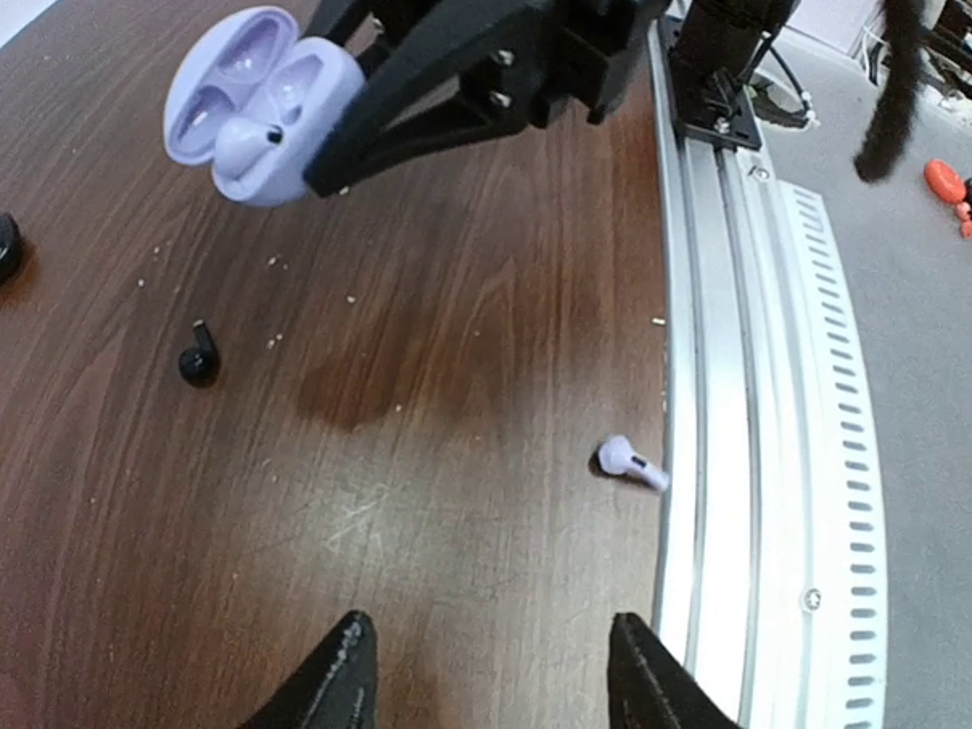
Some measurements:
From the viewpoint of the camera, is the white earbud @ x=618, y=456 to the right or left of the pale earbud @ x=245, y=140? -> right
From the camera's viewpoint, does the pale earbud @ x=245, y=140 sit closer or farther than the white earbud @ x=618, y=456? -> closer
